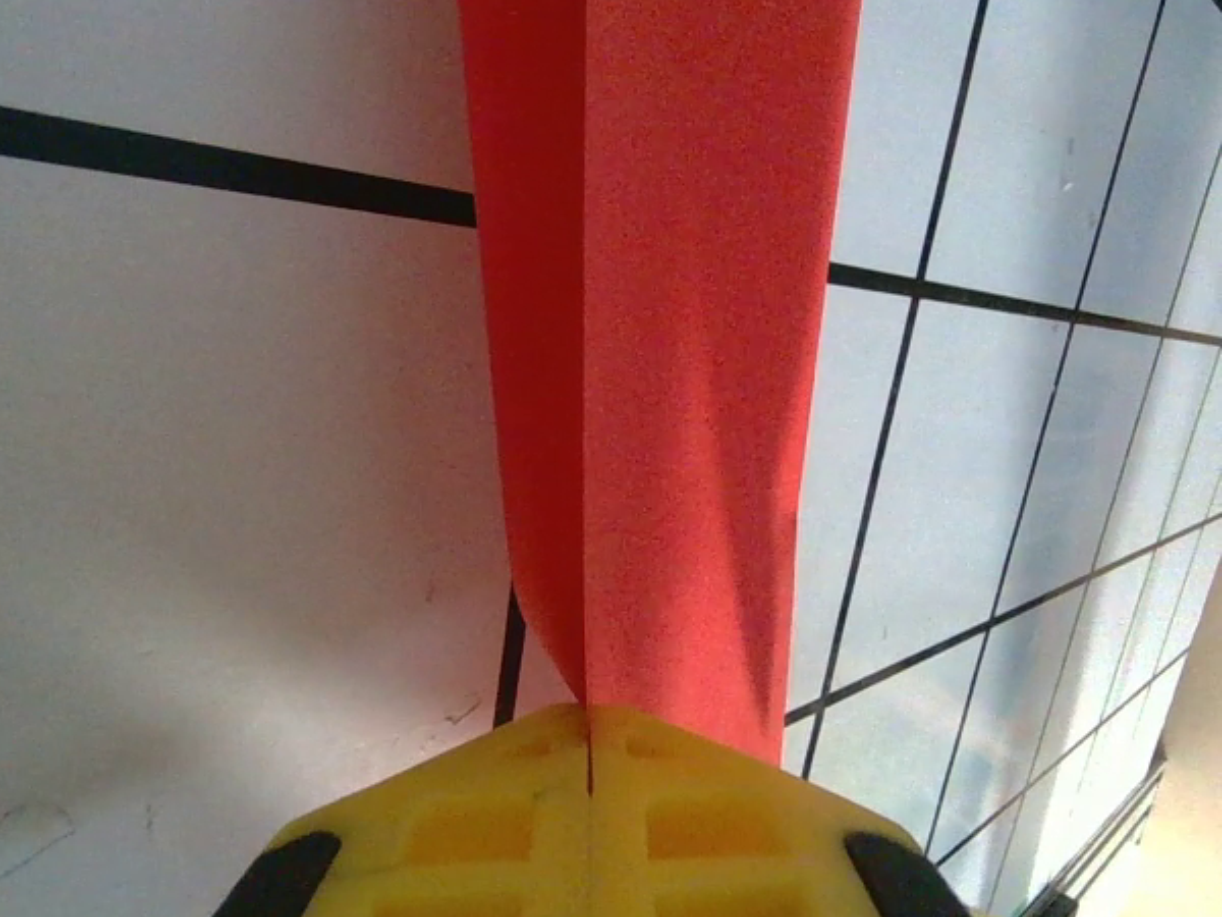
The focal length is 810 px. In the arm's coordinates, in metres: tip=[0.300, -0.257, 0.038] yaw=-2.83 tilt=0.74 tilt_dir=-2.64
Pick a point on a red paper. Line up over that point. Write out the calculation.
Red paper: pixel (658, 100)
Spot straight below the gripper: (445, 646)
Offset right in the picture ≈ 0.034 m
Offset up in the picture ≈ 0.072 m
Picture right, in the arm's axes = (cos(yaw), sin(yaw)) = (cos(-2.83), sin(-2.83)) = (-0.952, -0.307)
Picture up, in the arm's axes = (-sin(yaw), cos(yaw)) = (0.307, -0.952)
Move = offset right × picture right + offset up × picture up = 0.034 × (-0.952, -0.307) + 0.072 × (0.307, -0.952) = (-0.010, -0.079) m
Goal = tip + move = (0.300, -0.257) + (-0.010, -0.079) = (0.290, -0.336) m
Length of the move = √((-0.010)² + (-0.079)²) = 0.080 m
Lined up to begin with (within 0.02 m)? 0.080 ≥ 0.02, so no
